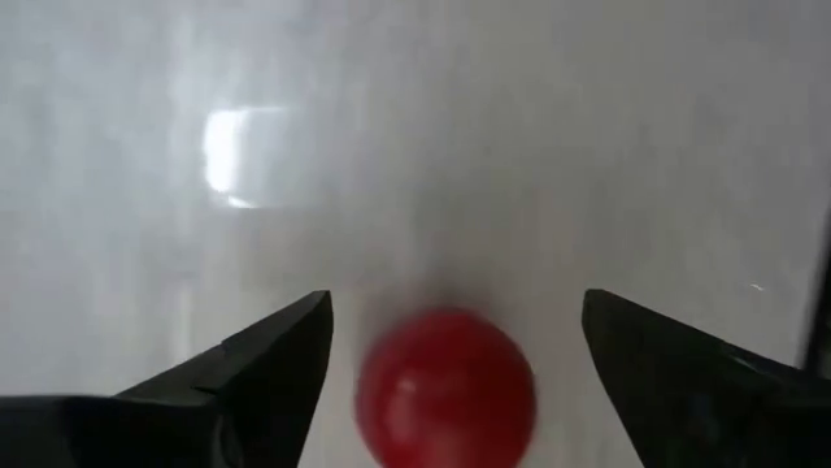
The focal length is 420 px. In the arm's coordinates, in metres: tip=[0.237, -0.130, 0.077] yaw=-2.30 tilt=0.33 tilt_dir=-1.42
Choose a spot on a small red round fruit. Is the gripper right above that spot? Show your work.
Small red round fruit: at (444, 389)
Spot straight below the gripper: (401, 260)
Error right in the image: about 0.006 m
Error up in the image: about -0.038 m
Image right, in the arm's axes = (cos(yaw), sin(yaw)) = (cos(-2.30), sin(-2.30)) = (-0.666, -0.746)
Image up, in the arm's axes = (-sin(yaw), cos(yaw)) = (0.746, -0.666)
Move = error right * image right + error up * image up = 0.006 * (-0.666, -0.746) + (-0.038) * (0.746, -0.666) = (-0.032, 0.021) m
New position = tip + move = (0.237, -0.130) + (-0.032, 0.021) = (0.205, -0.109) m
Length of the move = sqrt((-0.032)^2 + 0.021^2) = 0.038 m
Lined up (within 0.02 m)? 0.038 >= 0.02, so no
